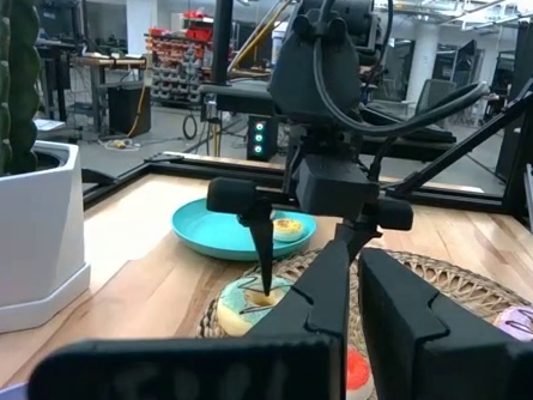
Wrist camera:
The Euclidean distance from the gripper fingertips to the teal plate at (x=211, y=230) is 0.36 m.
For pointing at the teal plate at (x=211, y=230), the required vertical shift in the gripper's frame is down.
